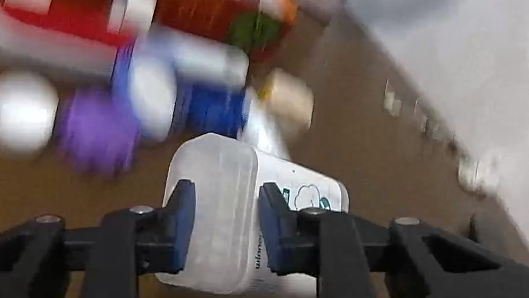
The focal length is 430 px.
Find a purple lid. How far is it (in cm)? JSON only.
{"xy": [97, 134], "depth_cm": 24.8}
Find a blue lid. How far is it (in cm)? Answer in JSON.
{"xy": [215, 108], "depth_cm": 33.9}
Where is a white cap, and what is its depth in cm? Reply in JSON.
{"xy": [22, 113], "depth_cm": 22.9}
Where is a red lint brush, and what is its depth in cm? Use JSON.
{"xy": [48, 41], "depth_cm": 27.3}
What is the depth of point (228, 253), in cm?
12.5
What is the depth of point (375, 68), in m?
0.748
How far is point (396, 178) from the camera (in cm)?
46.5
